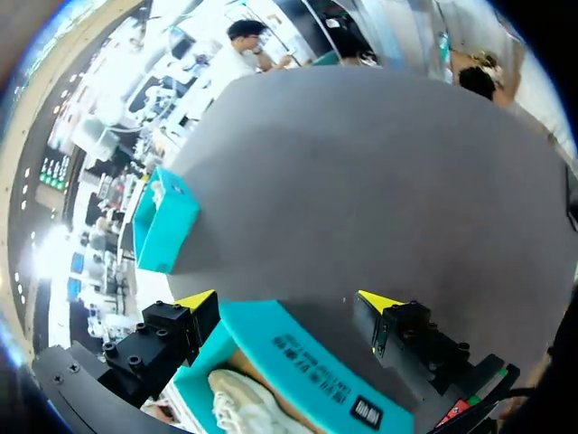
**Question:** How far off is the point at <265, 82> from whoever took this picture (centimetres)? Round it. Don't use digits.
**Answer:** sixty-five centimetres

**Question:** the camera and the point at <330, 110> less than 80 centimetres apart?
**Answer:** yes

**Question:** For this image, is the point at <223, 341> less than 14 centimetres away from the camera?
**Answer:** no

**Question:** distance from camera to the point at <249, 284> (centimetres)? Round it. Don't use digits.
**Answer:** thirty-nine centimetres

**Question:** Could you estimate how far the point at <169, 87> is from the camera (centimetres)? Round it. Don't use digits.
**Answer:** two hundred thirty-four centimetres

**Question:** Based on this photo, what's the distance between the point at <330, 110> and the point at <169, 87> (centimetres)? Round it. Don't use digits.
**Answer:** three hundred sixty-nine centimetres

